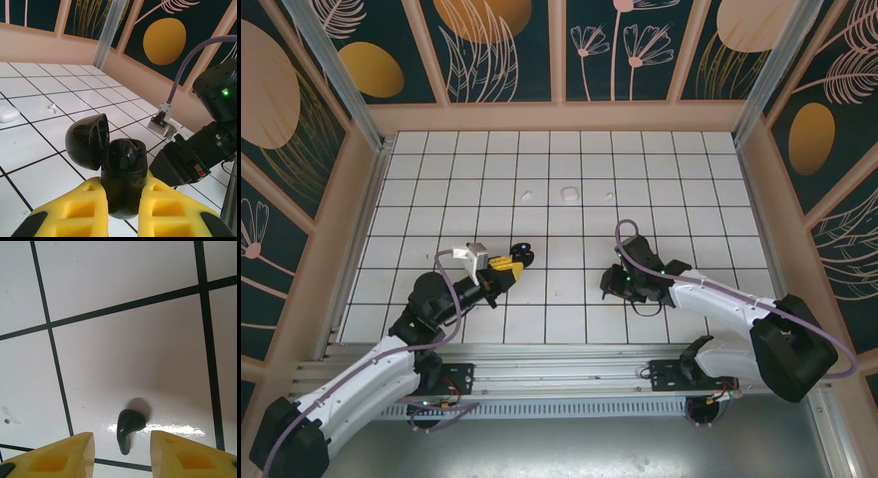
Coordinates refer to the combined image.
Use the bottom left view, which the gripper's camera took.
how far left-right is the black earbud at x=129, y=426 relative to the hand
I need it in inches. Tell me briefly.
Answer:
0.2in right.
Ignoring left-right and up-down, how far ahead of the fingers along the tool axis is the black earbud at x=129, y=426? I need it in inches. Tell me briefly.
Answer:
0.8in or so.
